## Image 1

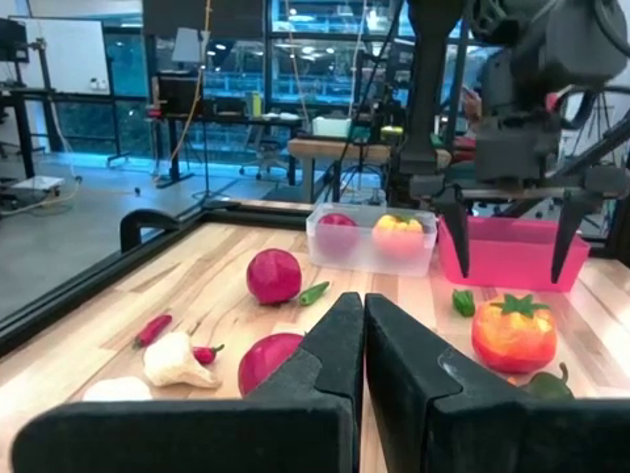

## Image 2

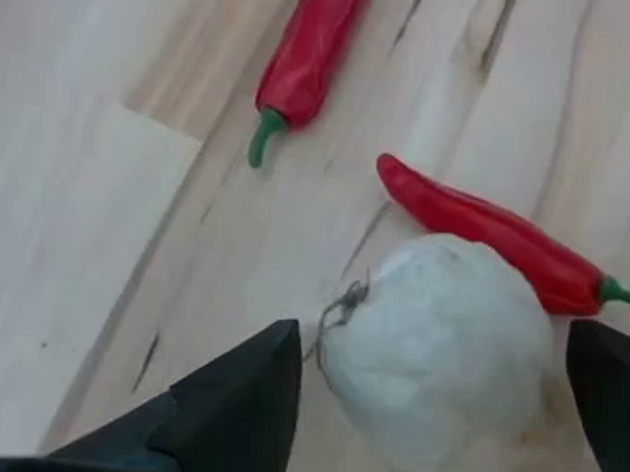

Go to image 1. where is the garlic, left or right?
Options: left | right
left
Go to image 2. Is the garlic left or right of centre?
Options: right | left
right
